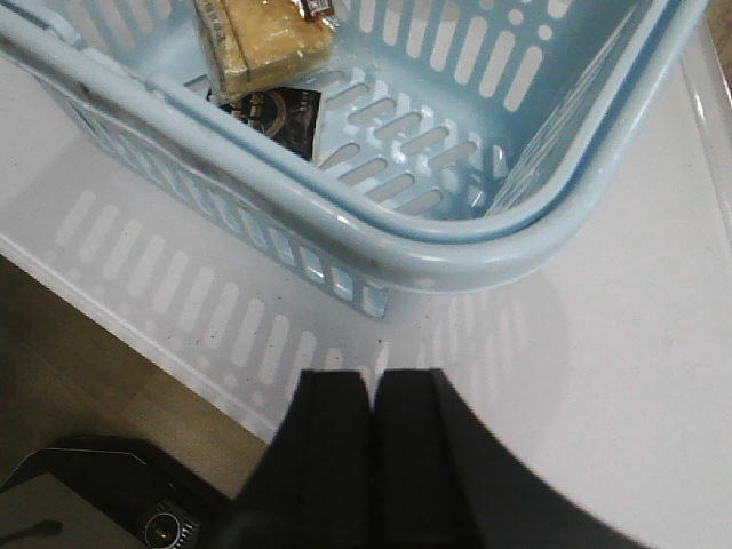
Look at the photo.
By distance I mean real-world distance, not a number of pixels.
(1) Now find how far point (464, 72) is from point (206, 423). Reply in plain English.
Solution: As the crow flies, point (206, 423) to point (464, 72) is 94.2 centimetres.
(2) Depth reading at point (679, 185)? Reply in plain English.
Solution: The distance from the camera to point (679, 185) is 39.6 centimetres.
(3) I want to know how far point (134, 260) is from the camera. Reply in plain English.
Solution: The range from the camera to point (134, 260) is 35.6 centimetres.
